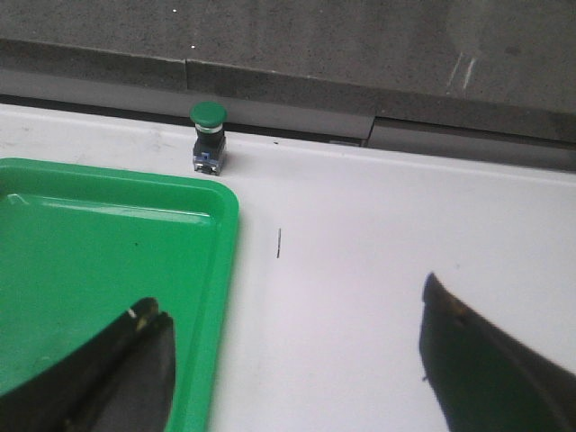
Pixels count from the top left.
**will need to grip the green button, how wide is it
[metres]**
Around 0.037 m, I'd say.

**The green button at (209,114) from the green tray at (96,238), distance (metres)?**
I'd say 0.168 m.

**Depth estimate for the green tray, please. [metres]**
Maybe 0.434 m.

